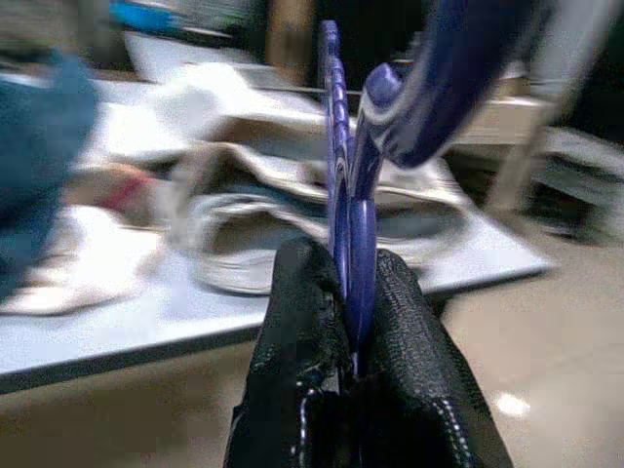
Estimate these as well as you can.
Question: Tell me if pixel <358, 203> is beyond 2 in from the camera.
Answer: yes

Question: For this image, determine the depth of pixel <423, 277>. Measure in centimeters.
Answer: 33.3 cm

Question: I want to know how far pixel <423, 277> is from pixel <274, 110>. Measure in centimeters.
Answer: 19.8 cm

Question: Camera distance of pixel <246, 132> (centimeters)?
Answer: 37.8 cm

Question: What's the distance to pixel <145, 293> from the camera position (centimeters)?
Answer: 28.0 cm

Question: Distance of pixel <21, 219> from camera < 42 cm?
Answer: yes

